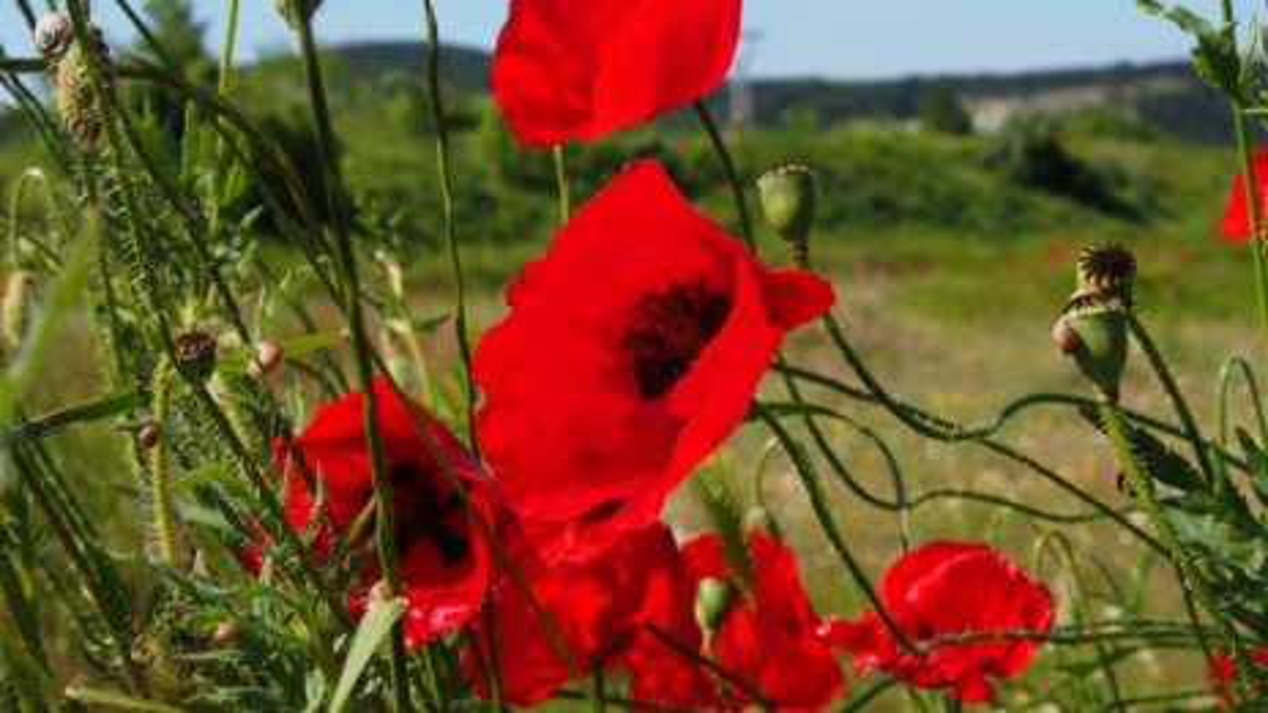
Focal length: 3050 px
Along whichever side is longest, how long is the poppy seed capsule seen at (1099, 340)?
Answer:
1.6 cm
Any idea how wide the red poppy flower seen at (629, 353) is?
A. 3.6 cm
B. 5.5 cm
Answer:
B
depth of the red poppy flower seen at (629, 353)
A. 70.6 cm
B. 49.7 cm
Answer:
B
